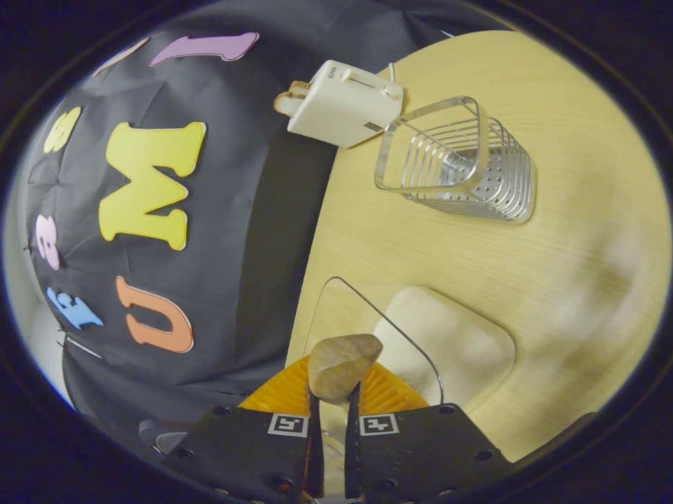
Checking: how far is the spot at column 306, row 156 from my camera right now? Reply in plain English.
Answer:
Close to 20.7 in.
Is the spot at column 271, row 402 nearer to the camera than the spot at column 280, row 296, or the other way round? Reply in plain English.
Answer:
That would be the spot at column 271, row 402.
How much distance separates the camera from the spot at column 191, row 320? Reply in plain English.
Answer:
The depth is 22.0 in.
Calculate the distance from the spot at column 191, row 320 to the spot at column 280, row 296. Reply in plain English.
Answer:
Somewhere around 11.5 in.
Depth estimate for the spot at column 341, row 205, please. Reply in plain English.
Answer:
Looks like 19.6 in.
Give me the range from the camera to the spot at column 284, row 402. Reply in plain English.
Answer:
Looks like 3.1 in.
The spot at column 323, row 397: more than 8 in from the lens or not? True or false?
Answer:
False.
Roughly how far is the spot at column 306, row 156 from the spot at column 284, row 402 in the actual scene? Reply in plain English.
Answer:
Around 22.4 in, point to point.
